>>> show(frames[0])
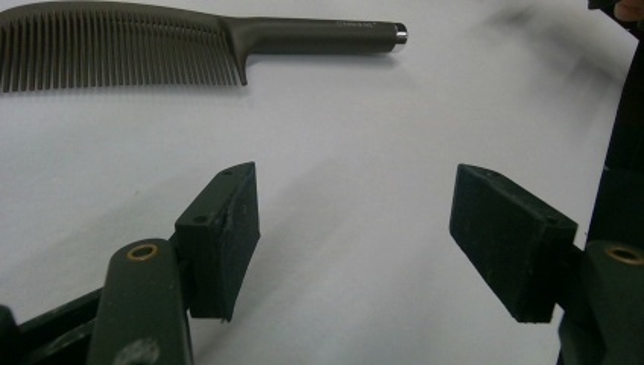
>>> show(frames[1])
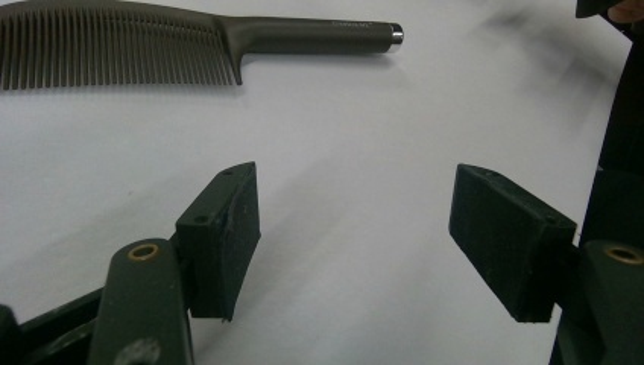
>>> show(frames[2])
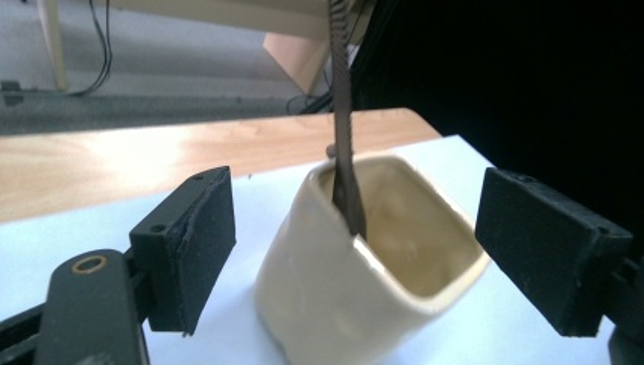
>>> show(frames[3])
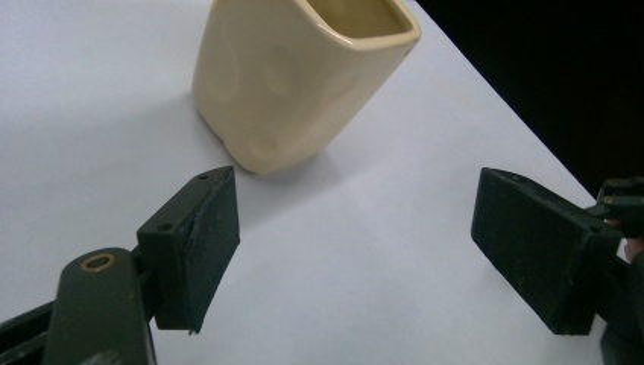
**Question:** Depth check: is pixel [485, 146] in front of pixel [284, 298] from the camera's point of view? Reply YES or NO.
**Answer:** NO

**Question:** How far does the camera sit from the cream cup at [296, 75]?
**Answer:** The z-distance from the camera to the cream cup at [296, 75] is 147 mm.

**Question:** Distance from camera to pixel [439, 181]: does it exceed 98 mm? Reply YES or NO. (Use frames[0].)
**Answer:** YES

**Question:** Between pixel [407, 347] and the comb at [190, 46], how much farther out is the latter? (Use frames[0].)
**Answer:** Taking pixel [407, 347] as the reference, the comb at [190, 46] is farther away by 31 mm.

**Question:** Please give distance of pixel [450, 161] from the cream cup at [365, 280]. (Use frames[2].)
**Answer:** Taking depth into account, pixel [450, 161] and the cream cup at [365, 280] are 397 mm apart.

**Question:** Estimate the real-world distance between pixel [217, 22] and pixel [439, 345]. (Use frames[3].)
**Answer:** Going straight from pixel [217, 22] to pixel [439, 345] covers 237 mm.

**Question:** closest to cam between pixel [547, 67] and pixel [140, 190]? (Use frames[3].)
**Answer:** Of pixel [547, 67] and pixel [140, 190], nearest the camera position is pixel [140, 190].

